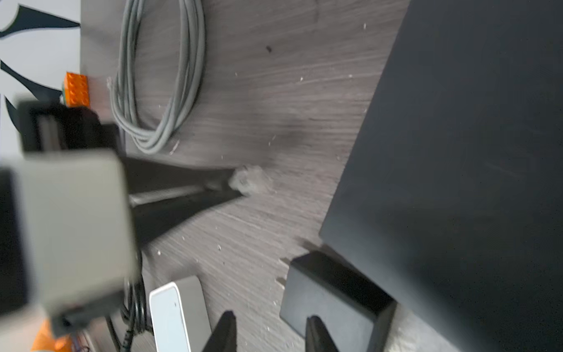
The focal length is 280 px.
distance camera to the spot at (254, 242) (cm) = 21
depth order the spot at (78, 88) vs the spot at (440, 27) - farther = spot at (78, 88)
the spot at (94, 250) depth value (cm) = 6
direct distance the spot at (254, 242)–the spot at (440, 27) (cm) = 16
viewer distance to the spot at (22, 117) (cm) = 11
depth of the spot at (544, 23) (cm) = 8
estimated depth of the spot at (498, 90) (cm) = 9
